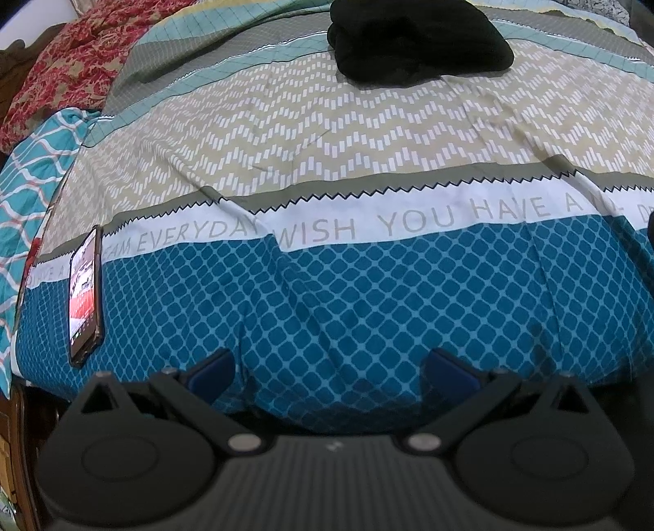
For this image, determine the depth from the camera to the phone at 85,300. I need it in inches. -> 9.6
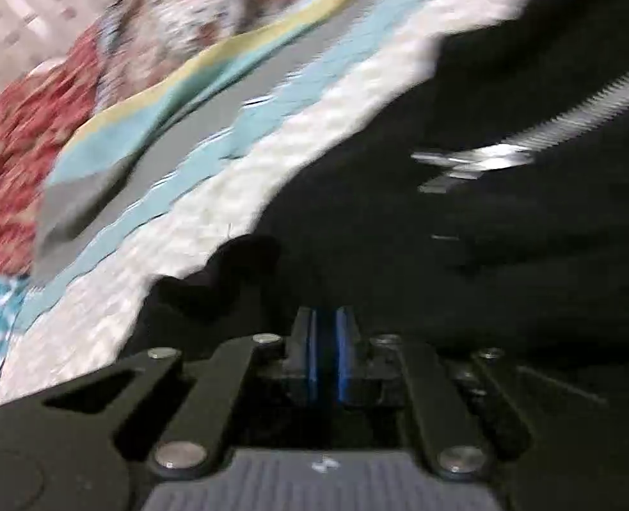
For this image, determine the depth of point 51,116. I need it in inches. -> 39.0
